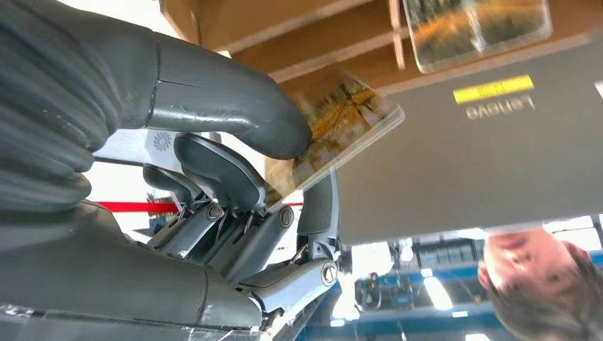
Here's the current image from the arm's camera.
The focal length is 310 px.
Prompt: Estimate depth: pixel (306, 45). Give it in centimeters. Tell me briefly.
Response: Approximately 17.4 cm.

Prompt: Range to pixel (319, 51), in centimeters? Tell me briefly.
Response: I'd estimate 17.1 cm.

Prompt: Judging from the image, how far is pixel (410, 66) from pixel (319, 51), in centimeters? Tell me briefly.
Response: It's about 5.3 cm.

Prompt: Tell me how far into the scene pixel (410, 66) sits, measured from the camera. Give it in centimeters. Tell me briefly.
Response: It's roughly 17.5 cm from the lens.

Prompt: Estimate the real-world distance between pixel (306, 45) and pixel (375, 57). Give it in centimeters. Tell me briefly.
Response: roughly 4.3 cm

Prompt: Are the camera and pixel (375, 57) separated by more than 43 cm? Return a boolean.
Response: False

